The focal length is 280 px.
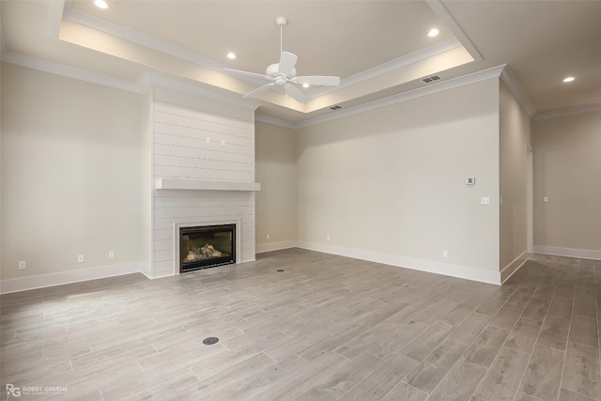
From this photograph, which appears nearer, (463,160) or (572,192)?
(463,160)

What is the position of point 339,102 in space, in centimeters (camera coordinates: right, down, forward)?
(79, -199, 571)

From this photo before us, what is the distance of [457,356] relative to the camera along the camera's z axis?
2299 millimetres

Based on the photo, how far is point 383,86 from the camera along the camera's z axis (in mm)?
4953

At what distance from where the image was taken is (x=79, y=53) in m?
3.74

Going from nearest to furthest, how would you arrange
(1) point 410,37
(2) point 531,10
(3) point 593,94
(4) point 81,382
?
(4) point 81,382, (2) point 531,10, (1) point 410,37, (3) point 593,94

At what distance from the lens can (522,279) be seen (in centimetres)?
446

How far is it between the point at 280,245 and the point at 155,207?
3.27 meters

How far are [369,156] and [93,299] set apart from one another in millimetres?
5140

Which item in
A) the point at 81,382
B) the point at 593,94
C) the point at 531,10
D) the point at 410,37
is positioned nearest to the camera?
the point at 81,382

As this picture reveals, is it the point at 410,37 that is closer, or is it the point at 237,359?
the point at 237,359

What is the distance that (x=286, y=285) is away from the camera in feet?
13.8

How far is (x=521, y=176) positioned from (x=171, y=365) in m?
6.41

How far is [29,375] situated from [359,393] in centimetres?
236

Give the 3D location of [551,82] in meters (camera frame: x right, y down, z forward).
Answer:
(4.17, -1.97, 4.66)

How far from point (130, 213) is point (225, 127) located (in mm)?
2279

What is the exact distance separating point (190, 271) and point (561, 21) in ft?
19.7

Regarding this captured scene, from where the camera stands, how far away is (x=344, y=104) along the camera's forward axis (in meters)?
5.81

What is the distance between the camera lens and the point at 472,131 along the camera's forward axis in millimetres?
4414

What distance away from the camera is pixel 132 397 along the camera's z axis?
5.93ft

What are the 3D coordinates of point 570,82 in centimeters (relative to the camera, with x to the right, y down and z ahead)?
(448, -197, 466)

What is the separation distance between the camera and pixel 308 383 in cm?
196

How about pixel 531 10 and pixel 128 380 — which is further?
pixel 531 10
